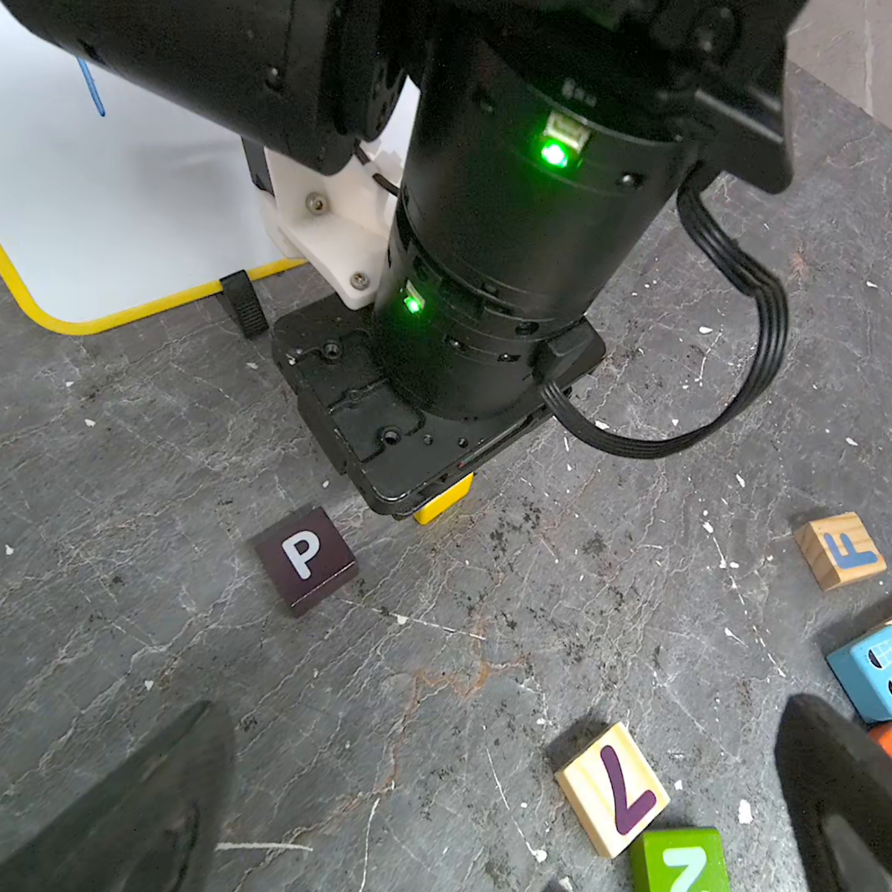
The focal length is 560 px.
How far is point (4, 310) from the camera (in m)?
0.275
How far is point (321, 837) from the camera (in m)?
0.192
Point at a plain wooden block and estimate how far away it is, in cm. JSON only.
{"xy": [843, 557], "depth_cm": 27.2}
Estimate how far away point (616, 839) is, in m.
0.195
